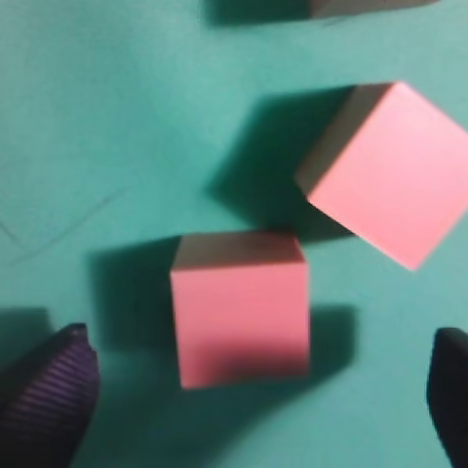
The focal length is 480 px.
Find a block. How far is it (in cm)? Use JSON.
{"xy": [394, 170], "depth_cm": 10.4}
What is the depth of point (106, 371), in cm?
9.4
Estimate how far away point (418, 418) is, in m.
0.097
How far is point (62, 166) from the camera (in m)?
0.125
